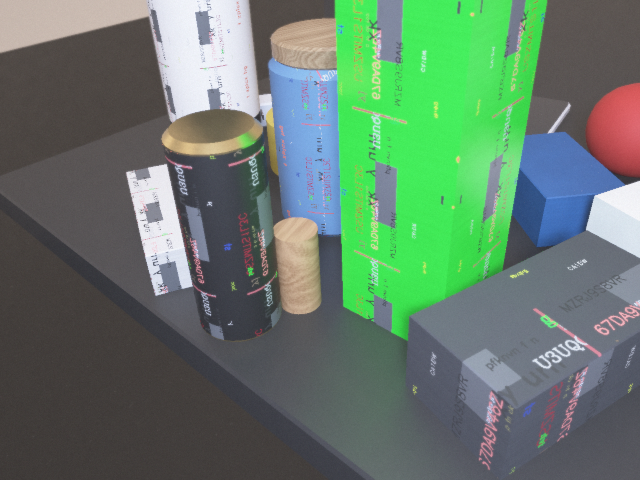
the box located at (557, 188) distance from viewpoint: 417 millimetres
camera range to the cylinder located at (298, 264): 359 millimetres
the spot at pixel (229, 111) depth estimate: 321 millimetres
Euclidean the cylinder located at (298, 264)–the box located at (557, 188): 198 millimetres
the can located at (225, 220) z-depth: 308 millimetres
the spot at pixel (189, 63) z distance from camera: 502 millimetres
more distant: the spot at pixel (537, 301) or the spot at pixel (490, 267): the spot at pixel (490, 267)
nearest pick (the spot at pixel (155, 472), the spot at pixel (617, 211)): the spot at pixel (617, 211)
